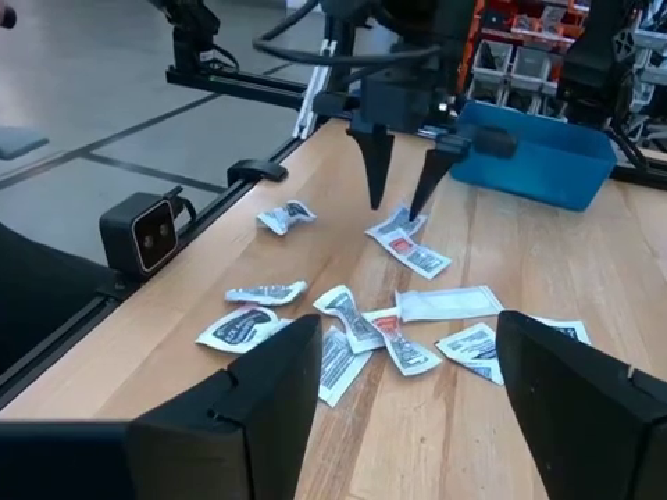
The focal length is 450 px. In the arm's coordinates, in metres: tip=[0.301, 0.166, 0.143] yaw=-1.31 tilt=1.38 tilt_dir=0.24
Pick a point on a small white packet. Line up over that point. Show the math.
Small white packet: pixel (289, 214)
Where the gripper would land: below the image
Error right in the image ≈ -0.070 m
Error up in the image ≈ 0.290 m
Image right, in the arm's axes = (cos(yaw), sin(yaw)) = (cos(-1.31), sin(-1.31)) = (0.258, -0.966)
Image up, in the arm's axes = (-sin(yaw), cos(yaw)) = (0.966, 0.258)
Move = error right * image right + error up * image up = -0.070 * (0.258, -0.966) + 0.290 * (0.966, 0.258) = (0.262, 0.142) m
Target = tip + move = (0.301, 0.166) + (0.262, 0.142) = (0.563, 0.308) m
Distance to move = sqrt(0.262^2 + 0.142^2) = 0.298 m
Already lined up (within 0.02 m)? 0.298 >= 0.02, so no
